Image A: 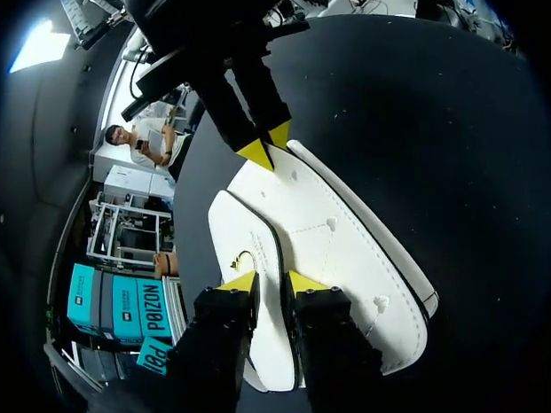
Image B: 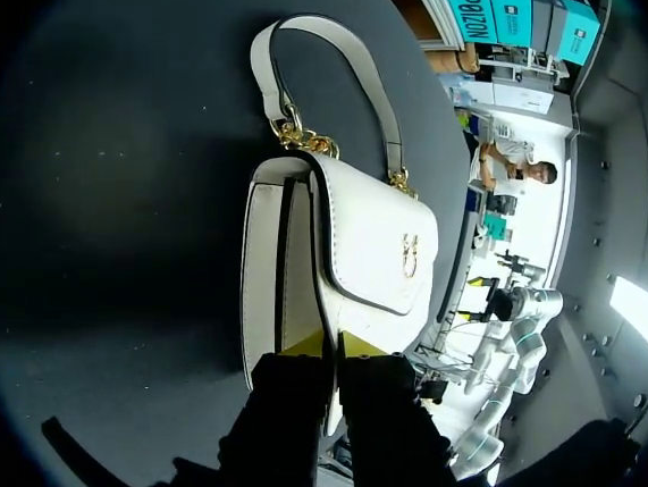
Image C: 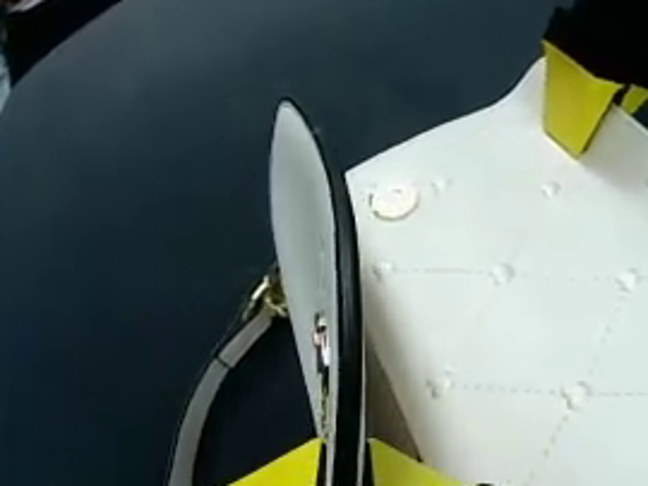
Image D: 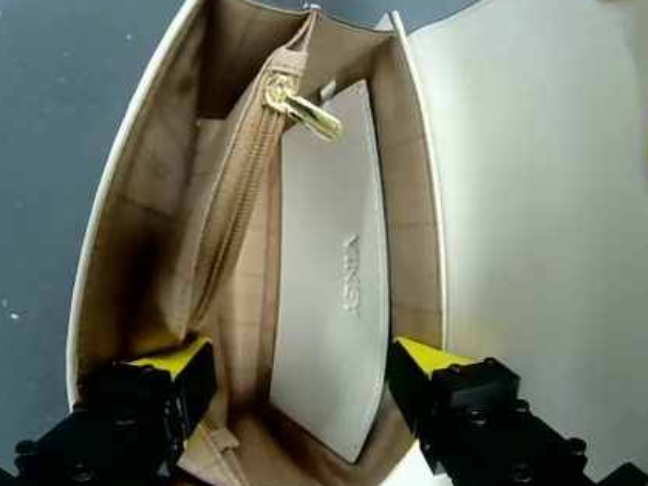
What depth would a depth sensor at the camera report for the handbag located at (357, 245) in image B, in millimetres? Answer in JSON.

{"result_mm": 104}

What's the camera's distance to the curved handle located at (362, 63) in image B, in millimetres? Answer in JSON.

{"result_mm": 151}

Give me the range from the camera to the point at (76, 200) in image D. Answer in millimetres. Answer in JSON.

{"result_mm": 145}

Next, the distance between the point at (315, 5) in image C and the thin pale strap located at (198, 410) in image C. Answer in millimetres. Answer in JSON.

{"result_mm": 303}

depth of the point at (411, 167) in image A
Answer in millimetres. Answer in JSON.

{"result_mm": 97}

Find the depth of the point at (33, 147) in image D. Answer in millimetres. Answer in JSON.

{"result_mm": 129}

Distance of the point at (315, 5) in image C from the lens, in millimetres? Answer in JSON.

{"result_mm": 363}

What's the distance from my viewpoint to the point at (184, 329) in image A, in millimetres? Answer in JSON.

{"result_mm": 681}

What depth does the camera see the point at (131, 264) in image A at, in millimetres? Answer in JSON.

{"result_mm": 2145}

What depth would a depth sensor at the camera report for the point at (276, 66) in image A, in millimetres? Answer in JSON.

{"result_mm": 248}

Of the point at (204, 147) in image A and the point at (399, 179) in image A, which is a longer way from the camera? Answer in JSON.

{"result": "point at (204, 147) in image A"}

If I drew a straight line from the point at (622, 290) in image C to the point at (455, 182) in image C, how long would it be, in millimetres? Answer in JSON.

{"result_mm": 76}

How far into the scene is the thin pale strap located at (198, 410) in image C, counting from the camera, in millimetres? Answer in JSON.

{"result_mm": 208}

